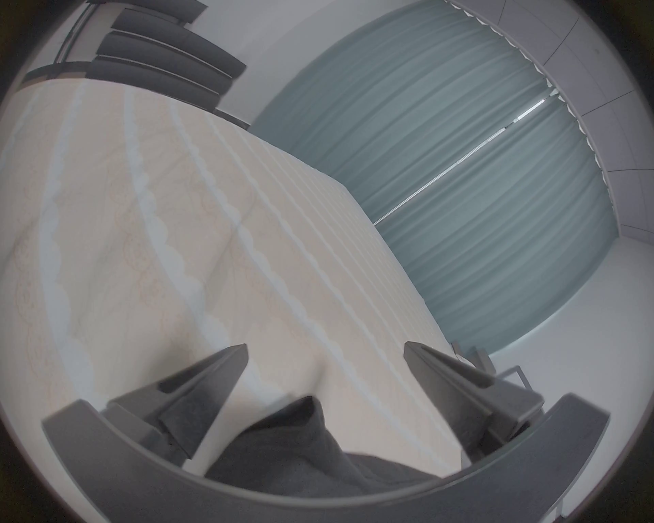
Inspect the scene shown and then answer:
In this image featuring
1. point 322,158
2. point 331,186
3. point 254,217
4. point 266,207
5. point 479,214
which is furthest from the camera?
point 322,158

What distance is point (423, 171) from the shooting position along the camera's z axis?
3.706 feet

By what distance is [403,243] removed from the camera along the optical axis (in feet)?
4.263

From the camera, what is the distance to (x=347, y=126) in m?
1.244

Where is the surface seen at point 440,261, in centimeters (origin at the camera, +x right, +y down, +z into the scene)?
(88.5, -0.2, 123.0)

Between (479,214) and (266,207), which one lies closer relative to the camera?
(266,207)

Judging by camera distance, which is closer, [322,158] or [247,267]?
[247,267]

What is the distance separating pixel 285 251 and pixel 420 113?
1594mm

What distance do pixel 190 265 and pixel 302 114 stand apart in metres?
1.866

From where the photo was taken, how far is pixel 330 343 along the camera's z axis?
0.171 metres

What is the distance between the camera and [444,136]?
1.000m

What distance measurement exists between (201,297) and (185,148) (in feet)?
0.616

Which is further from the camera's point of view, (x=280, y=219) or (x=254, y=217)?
(x=280, y=219)

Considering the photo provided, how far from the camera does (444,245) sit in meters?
1.196

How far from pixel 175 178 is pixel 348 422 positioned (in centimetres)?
27.2

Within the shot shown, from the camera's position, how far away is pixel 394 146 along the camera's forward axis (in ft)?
3.810

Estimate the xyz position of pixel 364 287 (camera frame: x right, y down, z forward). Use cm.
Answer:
(7.2, 4.9, 33.3)

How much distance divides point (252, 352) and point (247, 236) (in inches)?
4.34

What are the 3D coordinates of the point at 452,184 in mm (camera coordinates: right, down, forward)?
(927, -575, 1071)

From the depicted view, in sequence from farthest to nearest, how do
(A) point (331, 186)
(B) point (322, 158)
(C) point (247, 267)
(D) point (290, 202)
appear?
(B) point (322, 158), (A) point (331, 186), (D) point (290, 202), (C) point (247, 267)

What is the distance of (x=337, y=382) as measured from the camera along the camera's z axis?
5.66 inches

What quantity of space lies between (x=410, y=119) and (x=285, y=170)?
134.5 centimetres

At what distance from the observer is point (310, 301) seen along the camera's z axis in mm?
187
